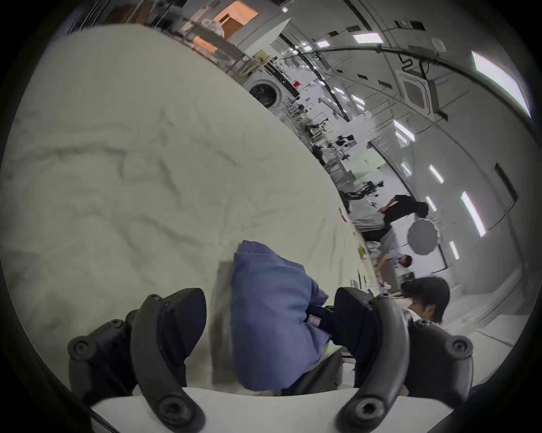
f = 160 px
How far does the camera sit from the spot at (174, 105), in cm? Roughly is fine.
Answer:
It's 23 centimeters away.
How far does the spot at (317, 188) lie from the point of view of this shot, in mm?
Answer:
740 millimeters from the camera.
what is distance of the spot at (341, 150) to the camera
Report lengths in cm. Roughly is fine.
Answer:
Roughly 468 centimeters.
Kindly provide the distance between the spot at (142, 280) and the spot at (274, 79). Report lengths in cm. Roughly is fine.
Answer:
Best guess: 211 centimeters.
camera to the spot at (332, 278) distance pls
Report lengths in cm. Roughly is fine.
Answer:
Estimated at 43 centimeters.
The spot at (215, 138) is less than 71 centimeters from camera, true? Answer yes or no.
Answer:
yes
